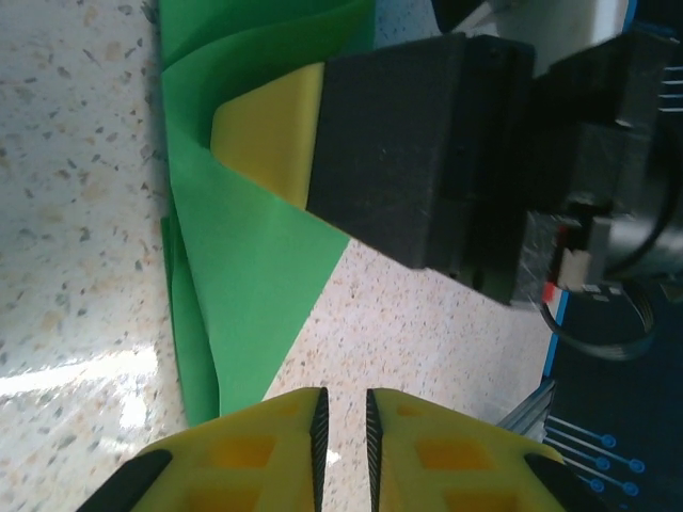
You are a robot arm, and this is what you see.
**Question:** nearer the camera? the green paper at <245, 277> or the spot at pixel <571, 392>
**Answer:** the green paper at <245, 277>

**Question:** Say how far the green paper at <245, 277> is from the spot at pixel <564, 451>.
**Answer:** 69.9 cm

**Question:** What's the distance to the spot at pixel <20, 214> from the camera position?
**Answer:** 9.7 cm

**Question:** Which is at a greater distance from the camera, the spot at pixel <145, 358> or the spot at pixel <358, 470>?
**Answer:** the spot at pixel <358, 470>

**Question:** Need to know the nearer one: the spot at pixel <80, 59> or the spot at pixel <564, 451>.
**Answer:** the spot at pixel <80, 59>

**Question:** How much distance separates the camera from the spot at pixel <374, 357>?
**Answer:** 23.1 cm

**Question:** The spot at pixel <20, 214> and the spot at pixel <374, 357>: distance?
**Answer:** 17.7 cm

